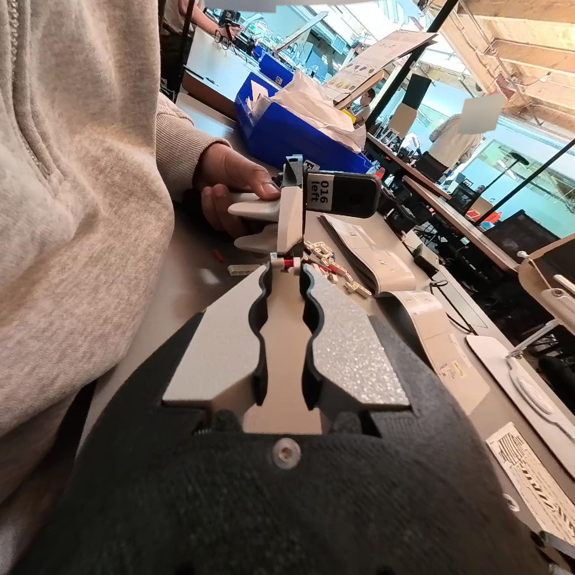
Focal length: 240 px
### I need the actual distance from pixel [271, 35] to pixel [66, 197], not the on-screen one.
214.0 in

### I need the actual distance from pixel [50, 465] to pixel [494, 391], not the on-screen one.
19.3 in

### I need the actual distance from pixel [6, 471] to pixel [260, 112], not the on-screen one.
21.8 in

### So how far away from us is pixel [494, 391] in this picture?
14.1 in

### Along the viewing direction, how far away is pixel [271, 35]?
151.0 in

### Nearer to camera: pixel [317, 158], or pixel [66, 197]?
pixel [66, 197]

